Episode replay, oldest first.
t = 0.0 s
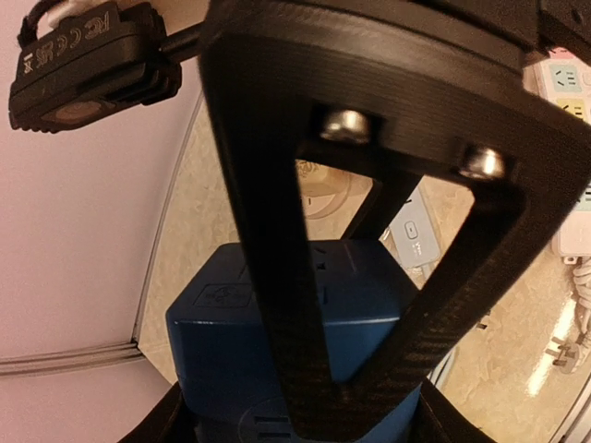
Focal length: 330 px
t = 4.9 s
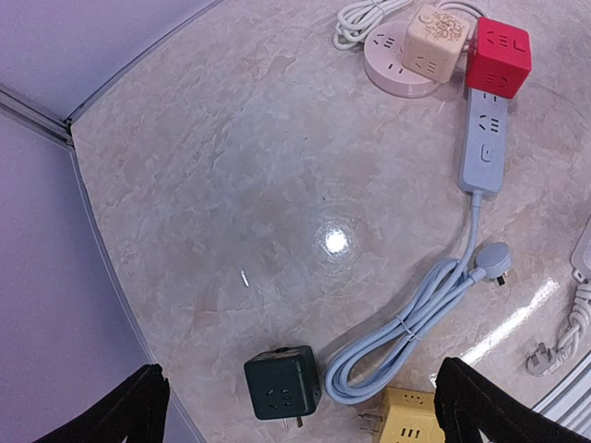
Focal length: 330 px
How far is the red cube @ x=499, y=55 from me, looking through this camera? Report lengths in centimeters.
Roughly 24.3 centimeters
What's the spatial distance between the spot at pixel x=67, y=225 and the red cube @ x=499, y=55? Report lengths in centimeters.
Roughly 57.6 centimeters
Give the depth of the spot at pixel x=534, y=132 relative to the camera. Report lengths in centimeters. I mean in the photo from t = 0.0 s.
Roughly 3.7 centimeters
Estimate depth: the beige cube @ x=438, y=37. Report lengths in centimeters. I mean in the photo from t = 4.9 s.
Roughly 25.7 centimeters
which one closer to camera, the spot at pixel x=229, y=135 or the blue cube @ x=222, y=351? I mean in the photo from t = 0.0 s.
The spot at pixel x=229, y=135
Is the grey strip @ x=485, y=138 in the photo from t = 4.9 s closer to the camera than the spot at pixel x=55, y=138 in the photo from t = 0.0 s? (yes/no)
Yes
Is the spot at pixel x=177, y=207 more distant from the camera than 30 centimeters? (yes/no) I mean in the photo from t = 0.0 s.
Yes
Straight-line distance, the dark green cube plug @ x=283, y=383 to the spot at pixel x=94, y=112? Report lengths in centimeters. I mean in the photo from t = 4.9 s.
Roughly 49.3 centimeters
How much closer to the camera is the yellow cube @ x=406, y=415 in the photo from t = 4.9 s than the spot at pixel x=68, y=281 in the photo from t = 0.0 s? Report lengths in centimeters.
26.3 centimeters
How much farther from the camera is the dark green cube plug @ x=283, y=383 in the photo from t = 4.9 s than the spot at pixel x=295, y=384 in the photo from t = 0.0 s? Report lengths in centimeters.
19.7 centimeters
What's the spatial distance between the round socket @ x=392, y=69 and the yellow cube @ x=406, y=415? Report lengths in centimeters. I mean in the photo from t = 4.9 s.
Roughly 34.3 centimeters
